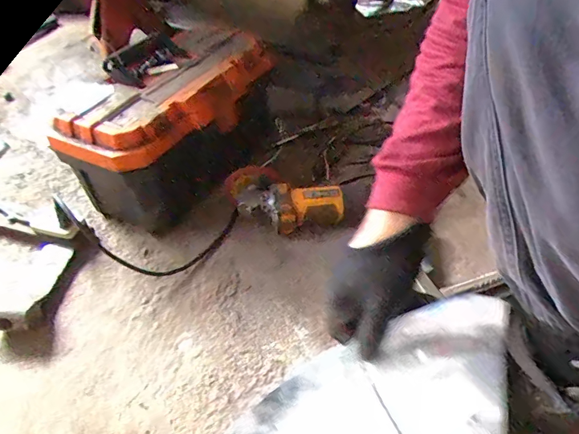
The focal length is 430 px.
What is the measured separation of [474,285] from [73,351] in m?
0.553

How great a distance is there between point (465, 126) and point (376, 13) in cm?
133.7

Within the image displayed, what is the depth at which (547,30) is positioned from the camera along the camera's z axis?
7.91 inches

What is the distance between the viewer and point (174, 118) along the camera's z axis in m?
0.638

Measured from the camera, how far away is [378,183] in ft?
1.299

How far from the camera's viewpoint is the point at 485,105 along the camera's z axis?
10.38 inches

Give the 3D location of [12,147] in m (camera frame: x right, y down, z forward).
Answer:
(-0.643, -0.161, 0.997)

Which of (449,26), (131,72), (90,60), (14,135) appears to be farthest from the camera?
(90,60)

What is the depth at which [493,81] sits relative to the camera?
24.7 centimetres

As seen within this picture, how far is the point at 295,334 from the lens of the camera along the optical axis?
57.9 cm

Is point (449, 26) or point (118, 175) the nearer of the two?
point (449, 26)

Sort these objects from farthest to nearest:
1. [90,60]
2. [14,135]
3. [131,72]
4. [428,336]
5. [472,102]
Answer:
[90,60]
[14,135]
[131,72]
[428,336]
[472,102]

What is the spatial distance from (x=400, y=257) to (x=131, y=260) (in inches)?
18.45

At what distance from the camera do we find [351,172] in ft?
2.736

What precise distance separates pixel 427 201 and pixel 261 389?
30.9cm

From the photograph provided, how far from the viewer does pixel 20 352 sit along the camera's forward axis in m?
0.586

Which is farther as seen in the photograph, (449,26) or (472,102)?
(449,26)

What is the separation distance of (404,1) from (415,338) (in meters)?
1.427

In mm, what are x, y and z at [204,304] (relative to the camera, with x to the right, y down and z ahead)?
(-123, 127, 621)

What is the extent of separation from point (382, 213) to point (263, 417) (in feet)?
0.717

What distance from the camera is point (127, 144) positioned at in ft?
1.976

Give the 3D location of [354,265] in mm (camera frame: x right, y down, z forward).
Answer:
(57, 43, 381)

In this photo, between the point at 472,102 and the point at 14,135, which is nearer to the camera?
the point at 472,102
